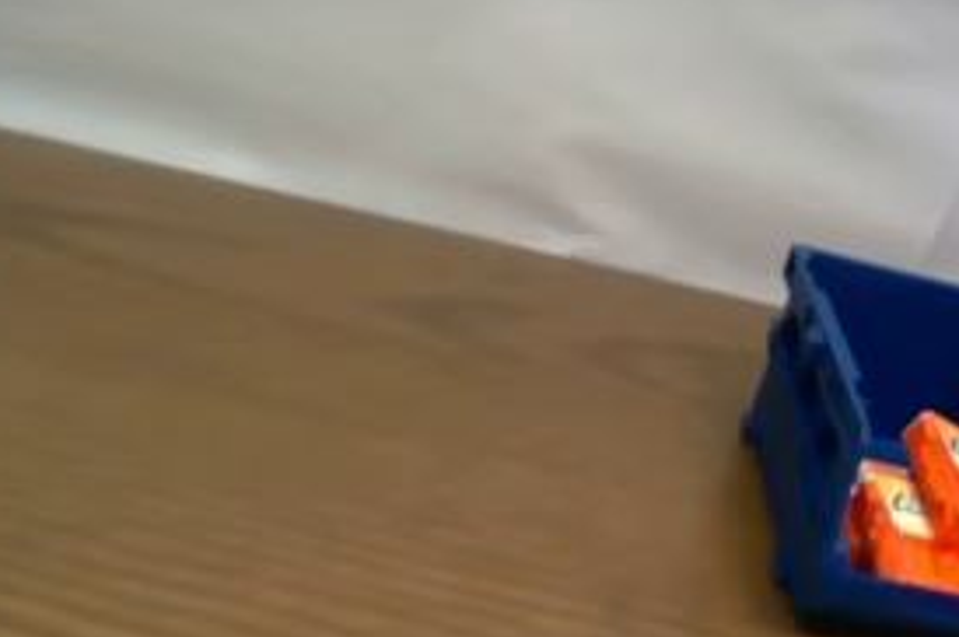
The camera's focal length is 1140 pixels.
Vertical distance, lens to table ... 10in
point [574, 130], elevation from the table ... 3in
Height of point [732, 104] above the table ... 4in
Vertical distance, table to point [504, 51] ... 4in
